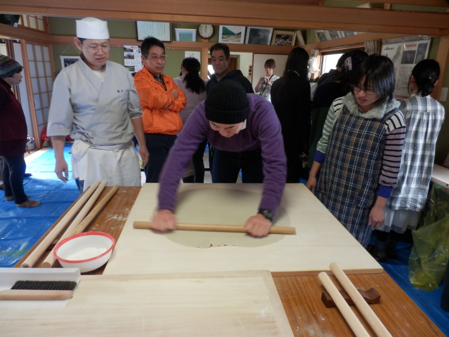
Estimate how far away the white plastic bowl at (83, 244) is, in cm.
86.2
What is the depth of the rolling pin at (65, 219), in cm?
94.0
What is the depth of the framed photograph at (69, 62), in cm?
484.0
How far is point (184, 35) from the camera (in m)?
4.707
